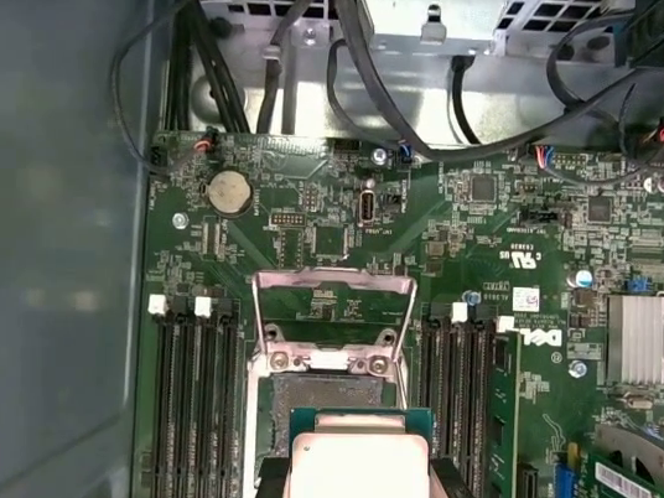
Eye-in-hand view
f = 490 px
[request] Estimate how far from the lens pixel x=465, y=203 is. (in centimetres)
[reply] 24.1
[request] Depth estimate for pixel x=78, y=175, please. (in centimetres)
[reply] 17.6
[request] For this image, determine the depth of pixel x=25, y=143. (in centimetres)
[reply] 14.4
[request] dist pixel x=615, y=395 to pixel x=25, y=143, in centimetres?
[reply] 26.5
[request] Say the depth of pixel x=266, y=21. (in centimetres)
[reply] 25.7
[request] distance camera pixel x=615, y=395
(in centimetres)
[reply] 23.3
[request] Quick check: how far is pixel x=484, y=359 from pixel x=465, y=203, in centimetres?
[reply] 7.5
